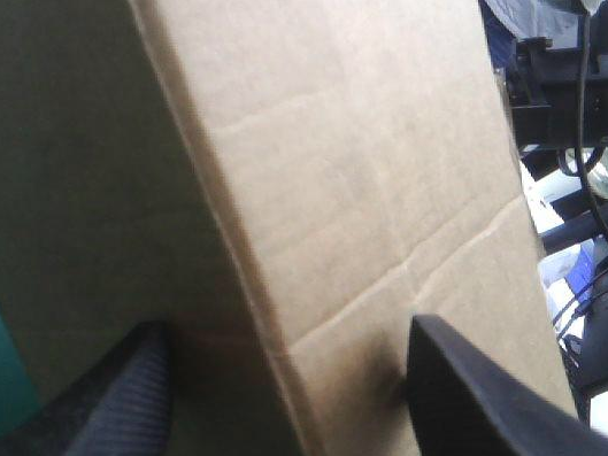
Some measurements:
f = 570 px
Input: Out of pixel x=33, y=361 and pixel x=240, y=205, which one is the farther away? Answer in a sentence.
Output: From the camera's viewpoint, the farther of pixel x=33, y=361 and pixel x=240, y=205 is pixel x=33, y=361.
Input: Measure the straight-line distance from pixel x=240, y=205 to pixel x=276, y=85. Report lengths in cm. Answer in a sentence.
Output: The distance of pixel x=240, y=205 from pixel x=276, y=85 is about 2.6cm.
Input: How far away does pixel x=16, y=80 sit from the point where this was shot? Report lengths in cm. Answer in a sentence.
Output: Pixel x=16, y=80 sits 11.5cm from the camera.
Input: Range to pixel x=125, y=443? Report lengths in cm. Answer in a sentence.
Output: The range from the camera to pixel x=125, y=443 is 9.1cm.
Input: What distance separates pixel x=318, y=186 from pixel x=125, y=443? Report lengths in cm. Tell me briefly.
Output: Straight-line distance, pixel x=318, y=186 to pixel x=125, y=443: 5.8cm.
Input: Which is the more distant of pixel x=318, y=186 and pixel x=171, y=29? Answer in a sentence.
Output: Given pixel x=318, y=186 and pixel x=171, y=29, the farther one from the lens is pixel x=318, y=186.
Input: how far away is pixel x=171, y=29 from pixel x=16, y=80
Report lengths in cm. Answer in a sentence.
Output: A straight line from pixel x=16, y=80 to pixel x=171, y=29 would be 4.6cm long.
